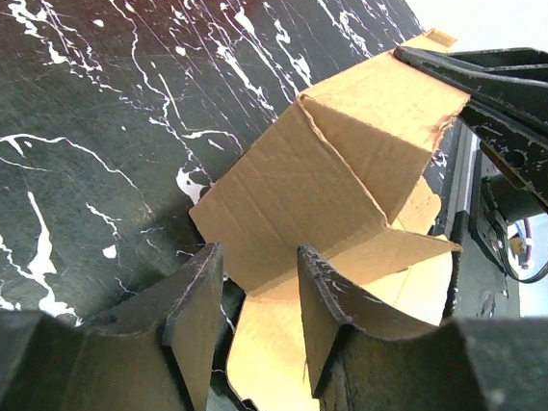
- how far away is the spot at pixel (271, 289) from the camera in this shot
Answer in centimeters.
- Around 17.7 centimeters.
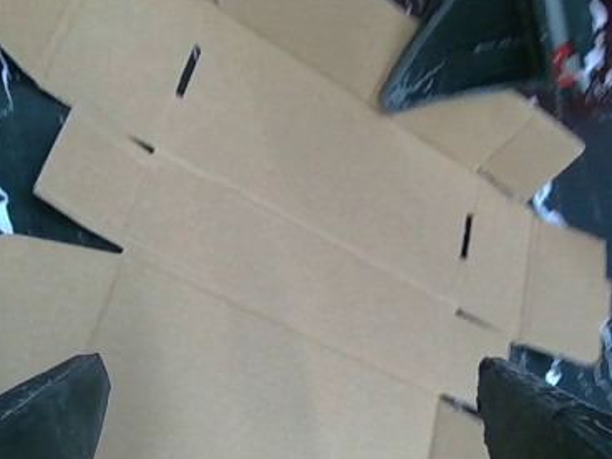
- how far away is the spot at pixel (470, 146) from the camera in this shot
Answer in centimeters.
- Around 37.7 centimeters.
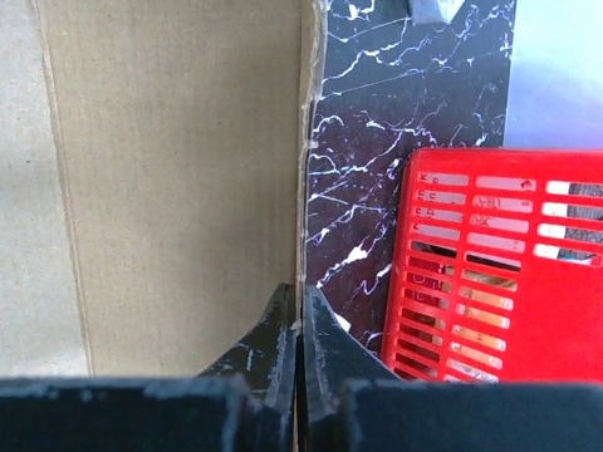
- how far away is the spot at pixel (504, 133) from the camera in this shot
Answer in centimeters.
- Around 62.1 centimeters.
